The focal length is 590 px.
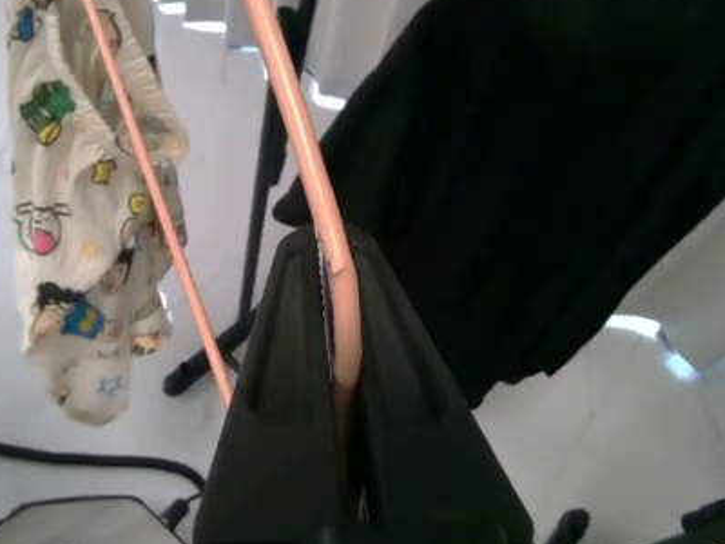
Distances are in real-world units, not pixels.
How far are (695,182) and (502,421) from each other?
78.6 cm

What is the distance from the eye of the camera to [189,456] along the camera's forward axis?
1069 mm

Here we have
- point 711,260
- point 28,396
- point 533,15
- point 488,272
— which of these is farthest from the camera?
point 711,260

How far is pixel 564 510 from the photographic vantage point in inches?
47.08

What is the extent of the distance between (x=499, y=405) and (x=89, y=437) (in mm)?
827

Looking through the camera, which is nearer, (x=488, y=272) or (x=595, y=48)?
(x=595, y=48)

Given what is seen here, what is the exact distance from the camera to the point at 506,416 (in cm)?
127.9

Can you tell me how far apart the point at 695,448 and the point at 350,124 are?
3.826 ft

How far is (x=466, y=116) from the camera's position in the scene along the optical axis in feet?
1.755

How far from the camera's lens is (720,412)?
1386 mm

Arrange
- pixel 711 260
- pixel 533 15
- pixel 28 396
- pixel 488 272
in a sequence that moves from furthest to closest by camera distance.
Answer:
pixel 711 260
pixel 28 396
pixel 488 272
pixel 533 15

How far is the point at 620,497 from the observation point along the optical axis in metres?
1.237

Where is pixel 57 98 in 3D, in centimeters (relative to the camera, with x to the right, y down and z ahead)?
(-20.8, -11.9, 36.9)

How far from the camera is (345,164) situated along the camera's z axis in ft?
1.866

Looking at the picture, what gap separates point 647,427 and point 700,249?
1.268ft

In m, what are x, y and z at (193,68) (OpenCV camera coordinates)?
(-0.503, -0.609, 1.672)

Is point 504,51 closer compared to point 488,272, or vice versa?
point 504,51

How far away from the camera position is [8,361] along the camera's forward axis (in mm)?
1039

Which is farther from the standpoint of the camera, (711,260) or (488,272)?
(711,260)

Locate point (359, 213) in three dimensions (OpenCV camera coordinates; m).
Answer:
(-0.004, -0.058, 0.579)

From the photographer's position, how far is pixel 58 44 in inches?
14.05

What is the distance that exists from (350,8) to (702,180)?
1.056 m

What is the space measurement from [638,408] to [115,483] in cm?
108.7
